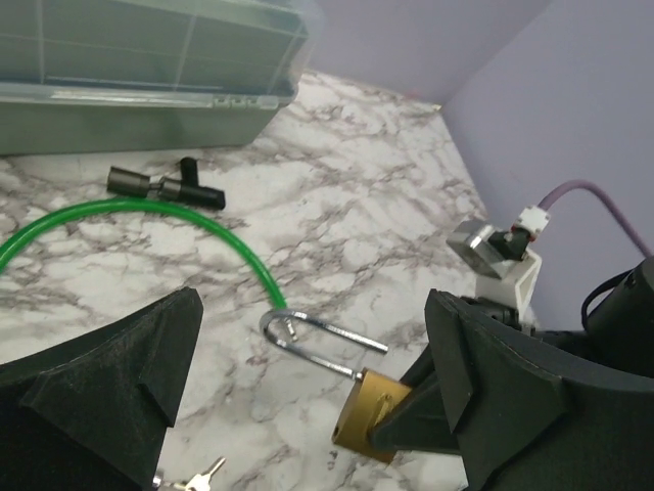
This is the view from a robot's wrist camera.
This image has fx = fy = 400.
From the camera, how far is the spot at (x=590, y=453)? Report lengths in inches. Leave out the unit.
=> 2.4
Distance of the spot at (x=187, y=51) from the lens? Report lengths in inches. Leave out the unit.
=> 14.4
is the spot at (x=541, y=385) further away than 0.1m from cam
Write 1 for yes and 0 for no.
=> 0
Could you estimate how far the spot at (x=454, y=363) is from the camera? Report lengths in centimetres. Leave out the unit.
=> 12.1
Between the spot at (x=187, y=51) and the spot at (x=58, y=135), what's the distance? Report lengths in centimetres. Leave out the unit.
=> 15.2
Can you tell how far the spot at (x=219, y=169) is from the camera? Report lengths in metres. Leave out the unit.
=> 0.523
